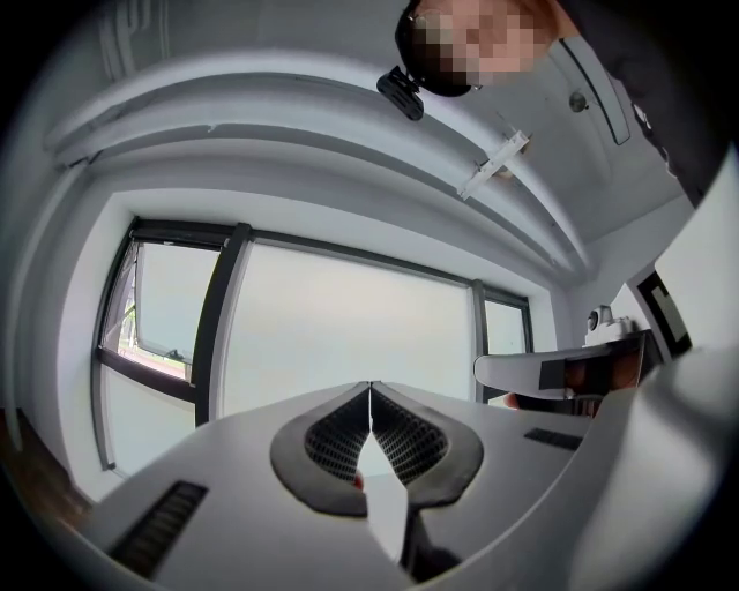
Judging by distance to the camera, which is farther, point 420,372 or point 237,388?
point 420,372

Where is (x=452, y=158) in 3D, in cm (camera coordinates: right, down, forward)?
(35.6, -59.6, 59.3)

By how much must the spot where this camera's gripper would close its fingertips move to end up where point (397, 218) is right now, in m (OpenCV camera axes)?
(0.126, -0.423, 0.667)

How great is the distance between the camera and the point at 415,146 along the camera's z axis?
0.56 meters

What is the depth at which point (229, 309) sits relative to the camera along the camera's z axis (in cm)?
70.6

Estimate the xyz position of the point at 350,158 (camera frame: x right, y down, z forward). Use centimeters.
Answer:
(-8.6, -63.1, 67.1)

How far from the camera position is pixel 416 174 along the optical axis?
727mm

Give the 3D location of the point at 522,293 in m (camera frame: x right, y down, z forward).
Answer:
(1.527, -0.031, 1.412)

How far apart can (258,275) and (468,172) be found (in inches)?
45.14

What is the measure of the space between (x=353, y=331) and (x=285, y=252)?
0.58 meters

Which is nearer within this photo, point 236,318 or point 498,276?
point 236,318

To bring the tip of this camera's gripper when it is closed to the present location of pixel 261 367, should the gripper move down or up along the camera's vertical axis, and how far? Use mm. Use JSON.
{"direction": "down", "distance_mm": 287}

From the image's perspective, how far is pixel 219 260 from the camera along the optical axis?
693mm

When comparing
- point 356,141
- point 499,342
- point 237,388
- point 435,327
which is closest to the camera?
point 356,141

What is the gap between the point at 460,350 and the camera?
115.2cm

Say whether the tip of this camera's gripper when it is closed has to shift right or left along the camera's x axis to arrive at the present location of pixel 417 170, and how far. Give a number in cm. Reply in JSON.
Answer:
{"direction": "right", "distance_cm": 21.8}

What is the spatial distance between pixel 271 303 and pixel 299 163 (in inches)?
27.48

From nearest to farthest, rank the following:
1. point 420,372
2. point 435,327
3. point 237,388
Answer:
point 237,388 → point 420,372 → point 435,327

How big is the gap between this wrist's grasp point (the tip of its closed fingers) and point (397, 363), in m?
0.94

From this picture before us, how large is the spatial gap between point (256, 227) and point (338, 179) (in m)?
0.50

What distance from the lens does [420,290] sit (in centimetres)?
115.3

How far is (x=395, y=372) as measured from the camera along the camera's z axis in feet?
3.12

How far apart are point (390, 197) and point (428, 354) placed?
3.104 feet

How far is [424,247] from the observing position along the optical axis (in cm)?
91.2

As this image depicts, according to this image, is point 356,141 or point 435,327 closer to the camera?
point 356,141

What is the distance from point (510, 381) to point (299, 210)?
0.84m

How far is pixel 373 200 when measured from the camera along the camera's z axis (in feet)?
2.49
